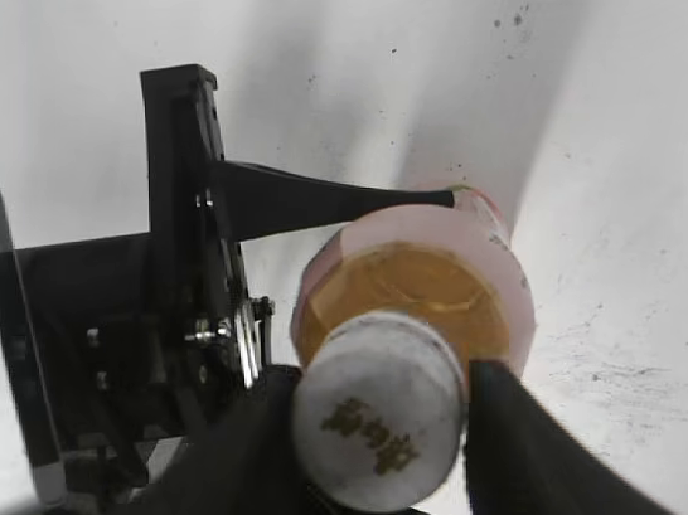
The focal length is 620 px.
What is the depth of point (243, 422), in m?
0.09
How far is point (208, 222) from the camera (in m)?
0.19
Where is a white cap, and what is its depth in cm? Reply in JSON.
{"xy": [378, 399], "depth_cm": 10.4}
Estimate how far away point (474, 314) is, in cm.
14.2
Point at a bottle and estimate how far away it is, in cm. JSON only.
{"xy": [417, 290], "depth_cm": 14.4}
